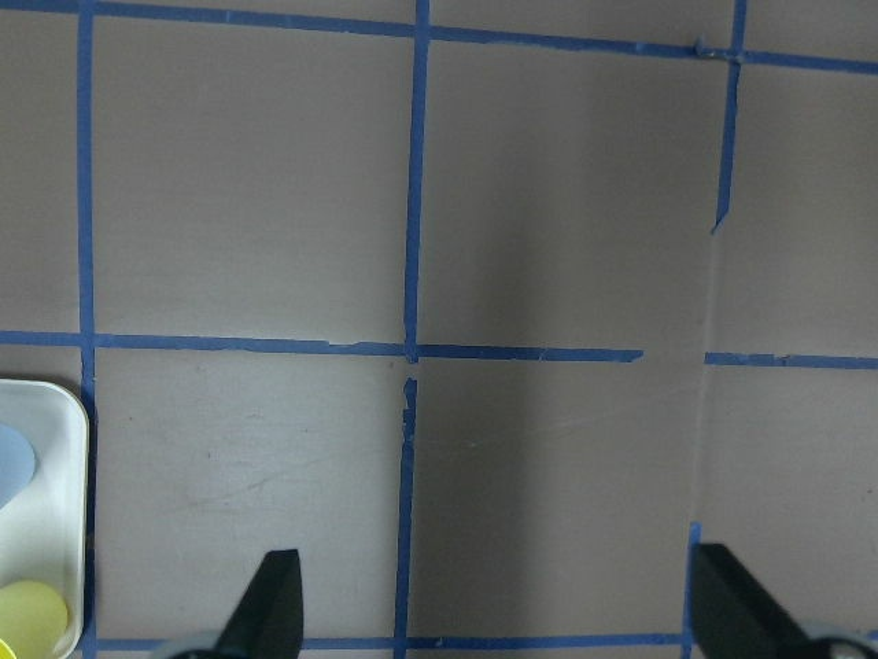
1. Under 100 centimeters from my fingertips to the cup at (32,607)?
yes
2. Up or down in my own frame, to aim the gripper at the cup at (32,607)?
down
